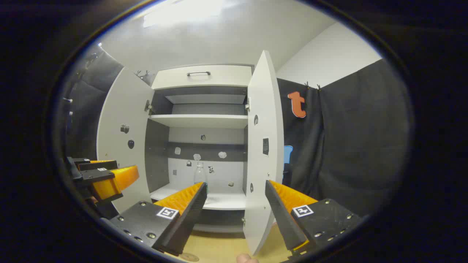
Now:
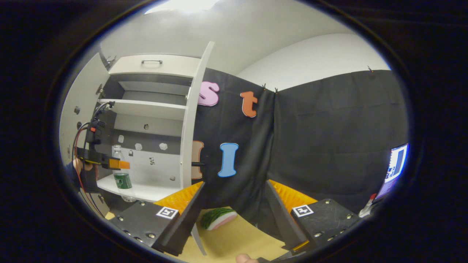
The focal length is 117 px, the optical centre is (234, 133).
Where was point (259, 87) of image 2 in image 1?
[303, 86]
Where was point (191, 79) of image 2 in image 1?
[245, 88]
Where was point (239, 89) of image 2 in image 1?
[285, 90]
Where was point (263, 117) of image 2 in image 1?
[312, 116]
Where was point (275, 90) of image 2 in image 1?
[318, 86]
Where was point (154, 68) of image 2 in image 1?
[203, 80]
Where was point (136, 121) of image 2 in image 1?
[192, 132]
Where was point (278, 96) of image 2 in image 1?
[322, 93]
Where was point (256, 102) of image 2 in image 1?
[304, 102]
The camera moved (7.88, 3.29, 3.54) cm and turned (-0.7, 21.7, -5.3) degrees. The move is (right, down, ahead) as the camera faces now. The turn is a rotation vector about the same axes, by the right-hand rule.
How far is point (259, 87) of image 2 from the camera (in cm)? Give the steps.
In image 1: (303, 86)
Lens distortion: too large to triangulate
Estimated depth ≈ 112.0 cm
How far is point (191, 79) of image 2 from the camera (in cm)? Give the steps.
In image 1: (245, 88)
Lens distortion: too large to triangulate
Estimated depth ≈ 44.8 cm
